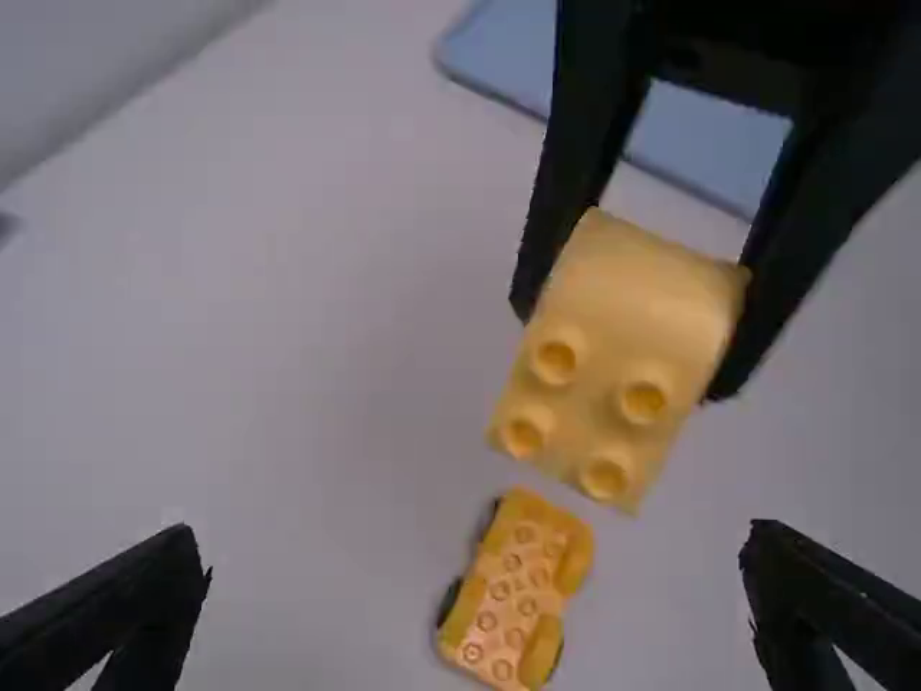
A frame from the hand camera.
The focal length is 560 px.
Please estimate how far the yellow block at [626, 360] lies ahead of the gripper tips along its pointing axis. roughly 1.3cm
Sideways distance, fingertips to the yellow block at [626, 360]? 2.5cm to the right
